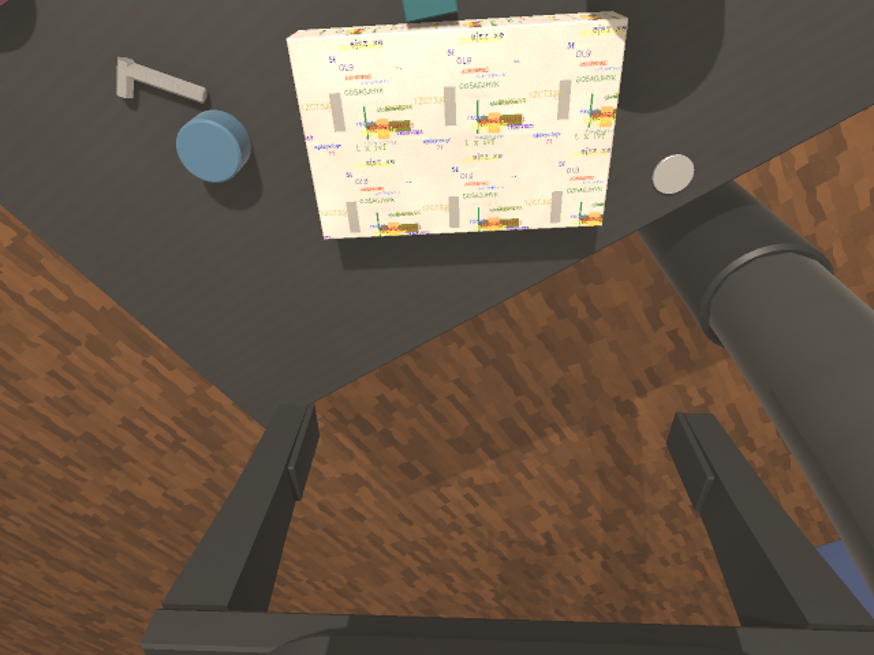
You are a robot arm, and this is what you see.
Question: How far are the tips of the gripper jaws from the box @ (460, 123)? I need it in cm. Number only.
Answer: 21.9

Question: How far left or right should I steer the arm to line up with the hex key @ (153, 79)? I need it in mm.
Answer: left: 181

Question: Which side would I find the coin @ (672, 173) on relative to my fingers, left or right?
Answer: right

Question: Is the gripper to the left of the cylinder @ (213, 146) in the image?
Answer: No

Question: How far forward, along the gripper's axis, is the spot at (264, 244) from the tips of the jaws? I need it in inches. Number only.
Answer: 9.8

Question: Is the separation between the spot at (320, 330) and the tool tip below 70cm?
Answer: Yes

